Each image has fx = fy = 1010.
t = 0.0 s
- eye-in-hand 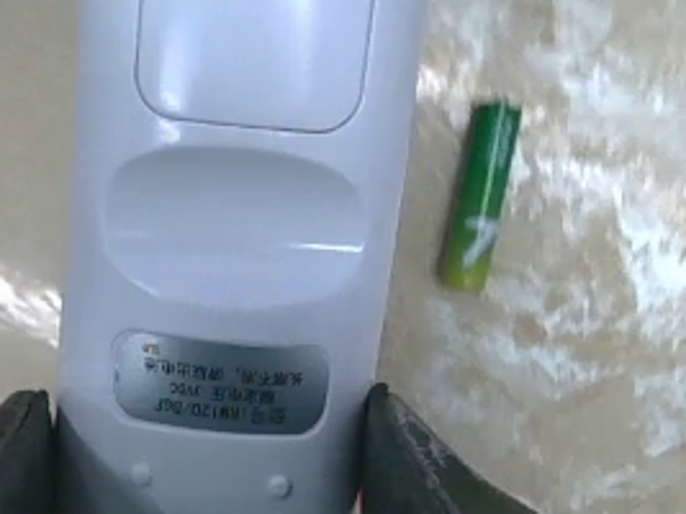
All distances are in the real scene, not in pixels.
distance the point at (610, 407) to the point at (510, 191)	0.06 meters.
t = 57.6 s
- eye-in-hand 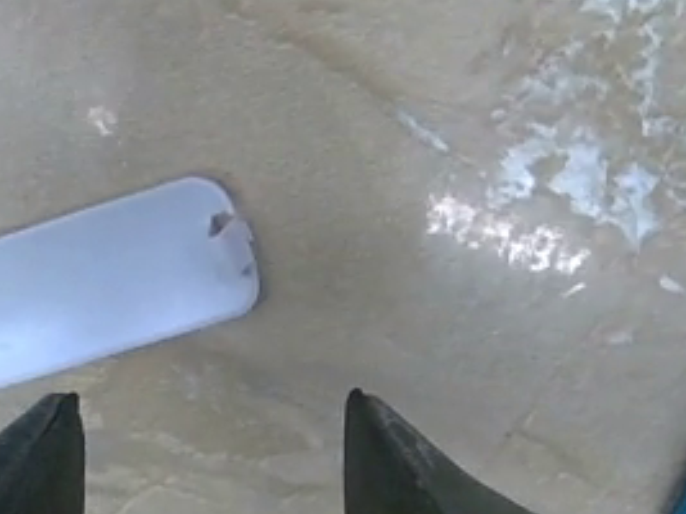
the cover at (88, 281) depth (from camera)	0.18 meters.
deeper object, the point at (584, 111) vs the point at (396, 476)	The point at (584, 111).
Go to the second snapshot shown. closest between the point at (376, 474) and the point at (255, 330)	The point at (376, 474).
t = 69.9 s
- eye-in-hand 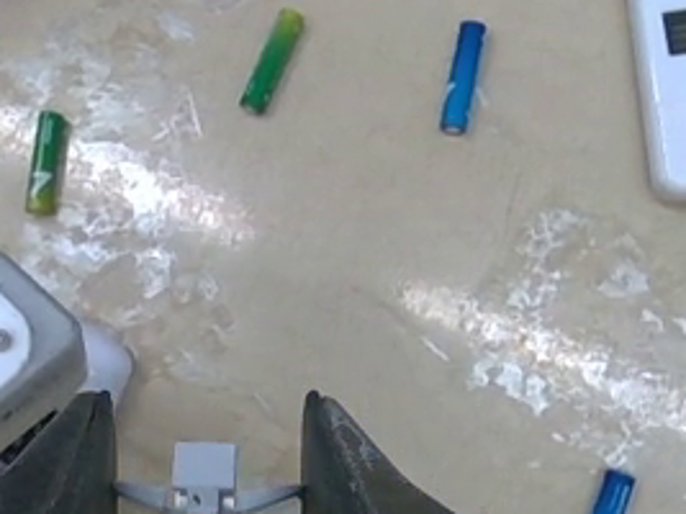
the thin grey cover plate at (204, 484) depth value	0.13 meters.
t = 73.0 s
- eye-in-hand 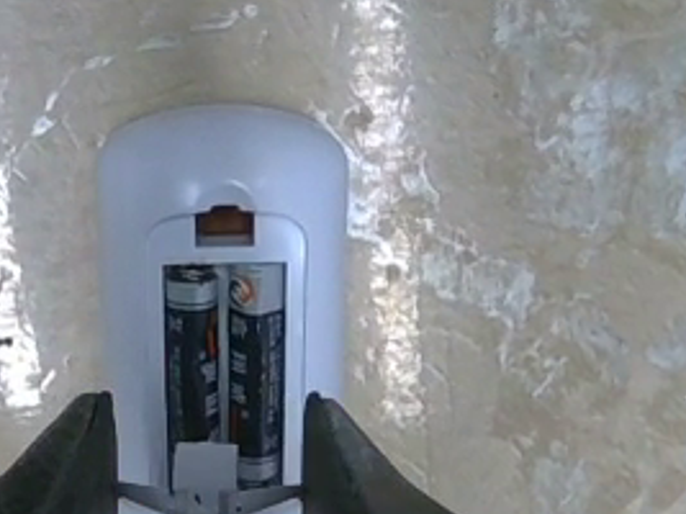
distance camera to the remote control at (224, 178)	0.17 meters.
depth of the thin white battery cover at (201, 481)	0.18 meters.
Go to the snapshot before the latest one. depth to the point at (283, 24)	0.41 meters.
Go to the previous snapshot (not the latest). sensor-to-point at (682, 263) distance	0.38 meters.
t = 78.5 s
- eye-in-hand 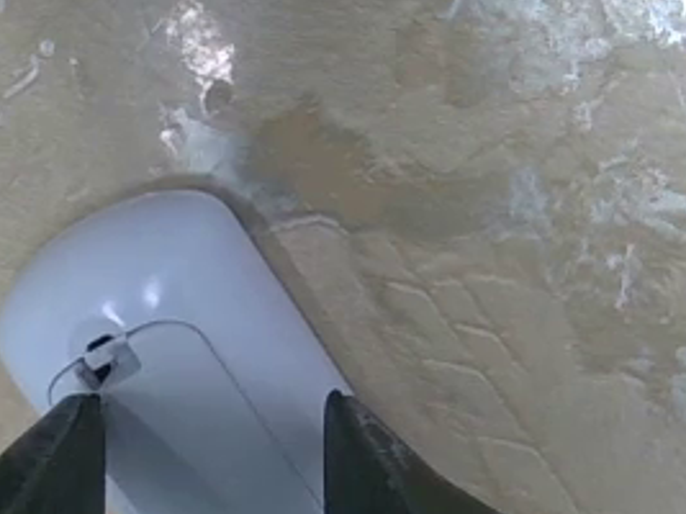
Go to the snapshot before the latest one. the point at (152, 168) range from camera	0.17 meters.
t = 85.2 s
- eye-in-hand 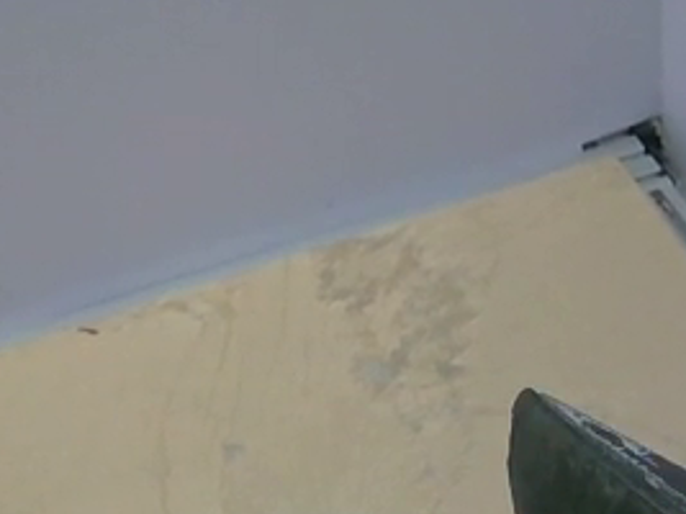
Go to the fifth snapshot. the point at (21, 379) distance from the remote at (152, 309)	0.03 meters.
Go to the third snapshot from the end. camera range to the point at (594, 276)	0.21 meters.
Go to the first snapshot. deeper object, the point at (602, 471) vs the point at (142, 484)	The point at (602, 471).
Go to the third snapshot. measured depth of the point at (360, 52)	0.41 meters.
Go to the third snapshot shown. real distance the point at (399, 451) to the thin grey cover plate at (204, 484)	0.03 meters.
